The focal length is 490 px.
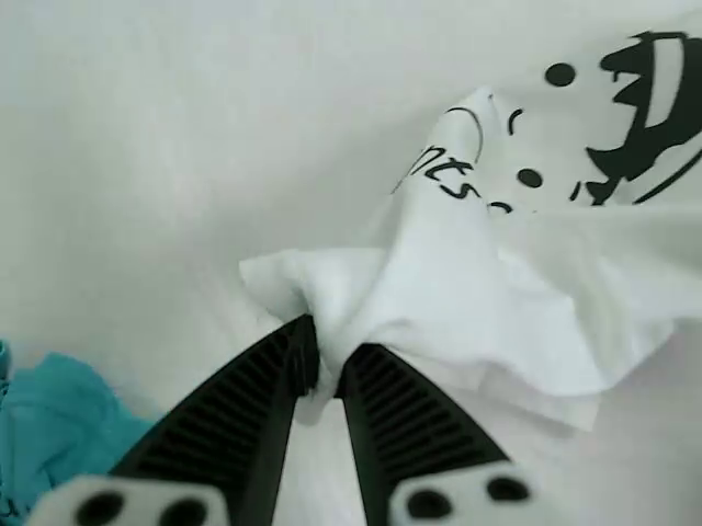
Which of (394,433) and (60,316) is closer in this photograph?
(394,433)

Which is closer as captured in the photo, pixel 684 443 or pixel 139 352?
pixel 684 443

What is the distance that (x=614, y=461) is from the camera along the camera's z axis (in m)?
0.212

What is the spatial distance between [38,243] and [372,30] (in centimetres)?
20.1

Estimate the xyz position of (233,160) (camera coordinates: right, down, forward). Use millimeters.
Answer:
(-58, -50, 240)

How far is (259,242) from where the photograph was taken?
239mm

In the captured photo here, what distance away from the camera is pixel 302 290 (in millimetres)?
143

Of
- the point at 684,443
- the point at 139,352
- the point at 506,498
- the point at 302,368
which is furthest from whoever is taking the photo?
the point at 139,352

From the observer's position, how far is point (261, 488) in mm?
87

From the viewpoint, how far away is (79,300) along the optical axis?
0.258 meters

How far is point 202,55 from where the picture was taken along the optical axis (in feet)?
0.796

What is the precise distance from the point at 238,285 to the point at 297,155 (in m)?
0.069

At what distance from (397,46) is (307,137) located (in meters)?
0.058

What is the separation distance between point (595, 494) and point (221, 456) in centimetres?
19.4

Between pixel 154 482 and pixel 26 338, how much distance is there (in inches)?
9.34

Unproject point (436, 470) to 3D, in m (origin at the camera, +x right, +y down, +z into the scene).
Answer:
(0.014, 0.034, 0.081)

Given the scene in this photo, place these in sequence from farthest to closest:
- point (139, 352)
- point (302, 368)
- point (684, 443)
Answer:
point (139, 352) → point (684, 443) → point (302, 368)

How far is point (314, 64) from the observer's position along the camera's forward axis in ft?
0.762

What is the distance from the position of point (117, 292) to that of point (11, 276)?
63 millimetres

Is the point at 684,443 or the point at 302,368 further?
the point at 684,443

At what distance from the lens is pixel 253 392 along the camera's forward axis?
3.96 inches

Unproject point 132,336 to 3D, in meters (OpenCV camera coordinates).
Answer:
(-0.112, 0.037, 0.253)

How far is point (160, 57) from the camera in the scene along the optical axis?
246mm
